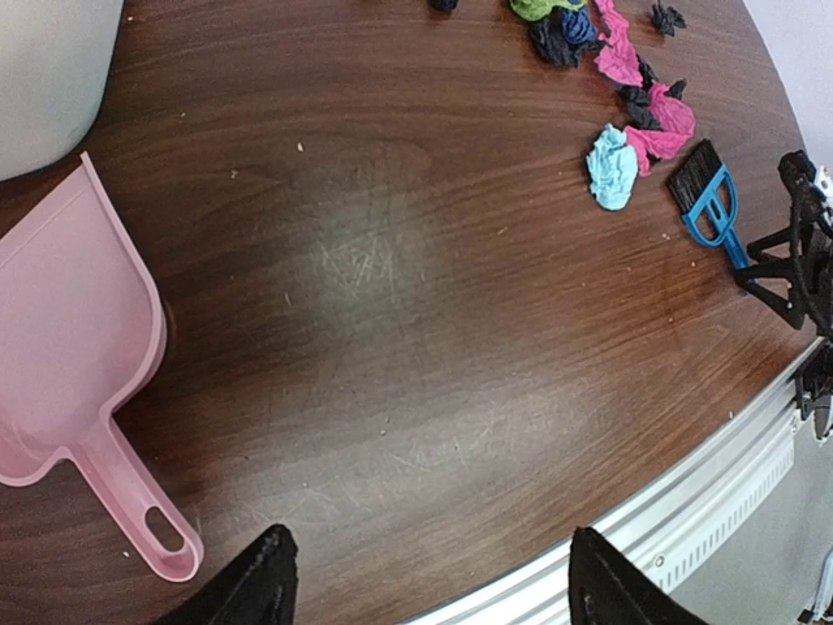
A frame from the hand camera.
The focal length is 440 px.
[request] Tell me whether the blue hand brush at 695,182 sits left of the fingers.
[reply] no
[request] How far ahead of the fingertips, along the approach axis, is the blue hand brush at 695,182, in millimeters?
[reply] Roughly 294 millimeters ahead of the tips.
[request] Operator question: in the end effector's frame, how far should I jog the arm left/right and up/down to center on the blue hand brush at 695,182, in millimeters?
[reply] Move 237 millimeters right and 67 millimeters up.
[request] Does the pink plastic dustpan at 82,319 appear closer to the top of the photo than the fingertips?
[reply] Yes.
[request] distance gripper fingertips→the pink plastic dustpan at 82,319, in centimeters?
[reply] Roughly 20.6 centimeters.
